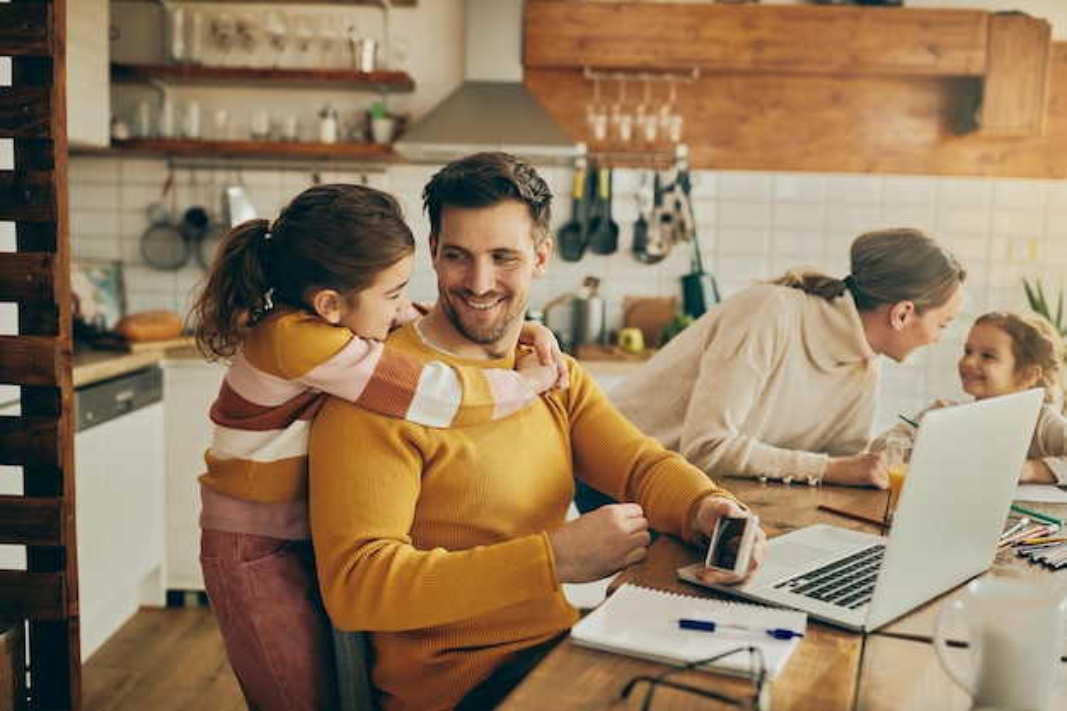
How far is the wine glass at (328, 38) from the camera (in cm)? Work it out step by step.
Edge pixels: (328, 15), (328, 66)
Physical span: about 19.5 cm
Span in pixels = 66 - 15 = 51 px
Focal length: about 1070 px
Distance = focal length * physical span / span in pixels = 1070 * 19.5 / 51 = 409.1 cm
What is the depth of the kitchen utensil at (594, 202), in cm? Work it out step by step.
Edge pixels: (592, 165), (591, 248)
Physical span: about 31.9 cm
Span in pixels = sqrt((592 - 591)^2 + (248 - 165)^2) = 83 px
Distance = focal length * physical span / span in pixels = 1070 * 31.9 / 83 = 411.2 cm
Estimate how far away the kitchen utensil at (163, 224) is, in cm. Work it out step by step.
Edge pixels: (166, 179), (185, 266)
Physical span: about 34.5 cm
Span in pixels = sqrt((185 - 166)^2 + (266 - 179)^2) = 89 px
Distance = focal length * physical span / span in pixels = 1070 * 34.5 / 89 = 414.8 cm
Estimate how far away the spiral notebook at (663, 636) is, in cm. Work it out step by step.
Edge pixels: (585, 616), (794, 650)
Physical span: about 23.0 cm
Span in pixels = sqrt((794 - 585)^2 + (650 - 616)^2) = 212 px
Distance = focal length * physical span / span in pixels = 1070 * 23.0 / 212 = 116.1 cm
